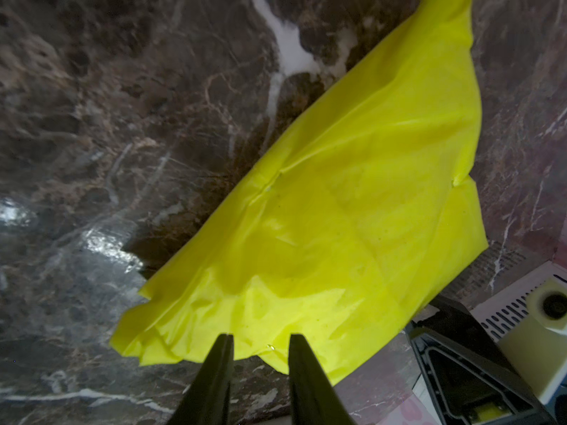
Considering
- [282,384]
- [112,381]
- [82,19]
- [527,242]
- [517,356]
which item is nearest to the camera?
[82,19]

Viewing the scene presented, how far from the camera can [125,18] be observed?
71 millimetres

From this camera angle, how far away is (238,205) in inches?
4.28

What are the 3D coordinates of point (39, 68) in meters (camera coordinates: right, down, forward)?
(-0.075, -0.042, 0.067)

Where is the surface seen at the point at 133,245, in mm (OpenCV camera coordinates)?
(-72, 15, 108)

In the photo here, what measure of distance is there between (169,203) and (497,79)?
218 millimetres

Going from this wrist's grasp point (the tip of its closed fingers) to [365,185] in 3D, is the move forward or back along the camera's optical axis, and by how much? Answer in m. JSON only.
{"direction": "forward", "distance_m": 0.029}

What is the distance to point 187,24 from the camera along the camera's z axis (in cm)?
7.9

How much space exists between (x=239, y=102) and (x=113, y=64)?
0.150 ft

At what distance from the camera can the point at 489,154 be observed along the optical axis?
21.3cm

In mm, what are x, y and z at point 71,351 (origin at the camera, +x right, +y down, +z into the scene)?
(-117, 72, 121)

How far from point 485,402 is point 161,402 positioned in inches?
9.83

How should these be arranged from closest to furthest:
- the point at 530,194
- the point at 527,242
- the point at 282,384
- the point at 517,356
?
the point at 517,356 < the point at 282,384 < the point at 530,194 < the point at 527,242

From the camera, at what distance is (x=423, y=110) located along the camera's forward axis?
12.4 centimetres

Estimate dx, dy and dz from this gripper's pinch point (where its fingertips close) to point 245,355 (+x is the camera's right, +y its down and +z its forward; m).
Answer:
(-0.014, 0.029, 0.045)

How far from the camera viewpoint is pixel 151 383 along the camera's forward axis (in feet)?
0.55

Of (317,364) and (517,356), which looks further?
(517,356)

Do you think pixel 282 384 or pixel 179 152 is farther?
pixel 282 384

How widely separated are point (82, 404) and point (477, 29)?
1.051 feet

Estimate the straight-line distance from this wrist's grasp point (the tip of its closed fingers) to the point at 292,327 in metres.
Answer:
0.05

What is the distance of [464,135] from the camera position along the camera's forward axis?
146mm

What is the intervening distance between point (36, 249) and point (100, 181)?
0.128 ft

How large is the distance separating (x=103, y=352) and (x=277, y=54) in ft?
0.58

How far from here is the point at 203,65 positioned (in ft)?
0.28

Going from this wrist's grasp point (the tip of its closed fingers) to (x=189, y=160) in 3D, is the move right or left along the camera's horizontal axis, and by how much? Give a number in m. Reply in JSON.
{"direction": "left", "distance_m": 0.033}

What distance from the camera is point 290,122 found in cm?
11.5

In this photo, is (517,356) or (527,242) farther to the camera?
(527,242)
